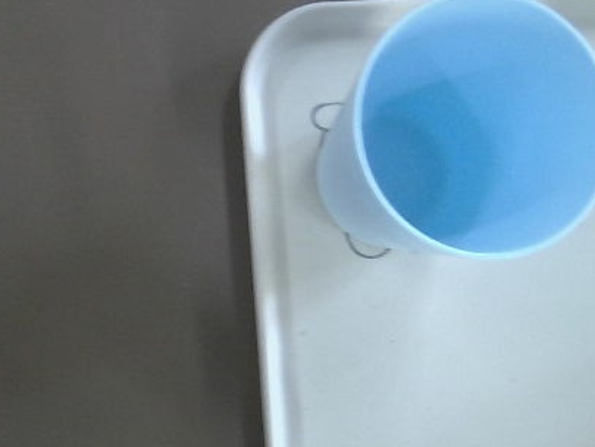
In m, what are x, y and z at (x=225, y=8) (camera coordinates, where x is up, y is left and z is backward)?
(0.087, 0.029, -0.279)

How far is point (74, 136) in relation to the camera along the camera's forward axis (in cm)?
26.1

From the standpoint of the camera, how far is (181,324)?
261 millimetres

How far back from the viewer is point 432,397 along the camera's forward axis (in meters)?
0.277

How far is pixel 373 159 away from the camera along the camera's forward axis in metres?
0.282

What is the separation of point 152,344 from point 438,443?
0.121 metres

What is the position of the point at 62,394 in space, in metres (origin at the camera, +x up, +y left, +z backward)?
(-0.064, 0.088, -0.249)

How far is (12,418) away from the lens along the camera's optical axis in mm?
244

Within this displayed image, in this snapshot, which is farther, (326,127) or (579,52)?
(326,127)

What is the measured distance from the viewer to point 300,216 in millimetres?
274

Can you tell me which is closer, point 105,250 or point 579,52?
point 579,52

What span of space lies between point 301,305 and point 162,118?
0.092 meters

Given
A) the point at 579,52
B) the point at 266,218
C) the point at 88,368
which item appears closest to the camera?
the point at 579,52

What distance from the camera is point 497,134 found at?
0.263m

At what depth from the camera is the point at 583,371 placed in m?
0.292

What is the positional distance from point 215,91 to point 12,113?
0.259 feet

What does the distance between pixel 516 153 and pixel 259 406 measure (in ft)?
0.441

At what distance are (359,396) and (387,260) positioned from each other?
5.5cm

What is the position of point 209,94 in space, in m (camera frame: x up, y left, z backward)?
(0.051, 0.035, -0.274)

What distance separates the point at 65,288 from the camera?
0.831 feet

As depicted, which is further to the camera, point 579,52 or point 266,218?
point 266,218

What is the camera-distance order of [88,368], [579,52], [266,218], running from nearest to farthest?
[579,52]
[88,368]
[266,218]

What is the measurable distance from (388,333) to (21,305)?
0.471 feet
